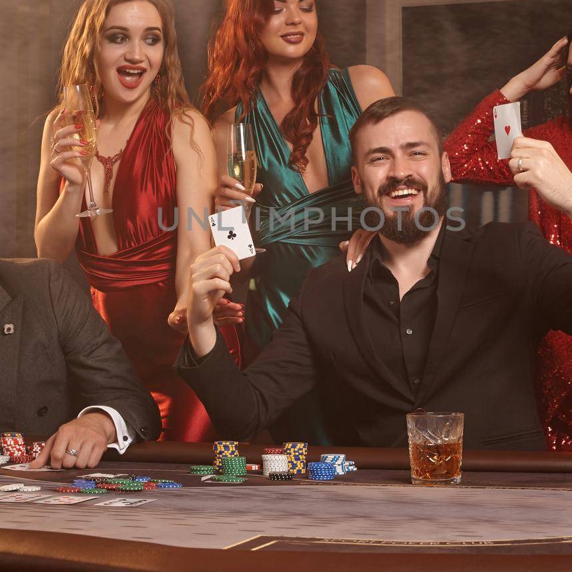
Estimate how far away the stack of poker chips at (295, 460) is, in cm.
157.8
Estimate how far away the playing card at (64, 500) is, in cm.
127.4
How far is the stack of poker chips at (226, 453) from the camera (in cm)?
166.9
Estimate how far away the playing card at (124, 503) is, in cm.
125.6
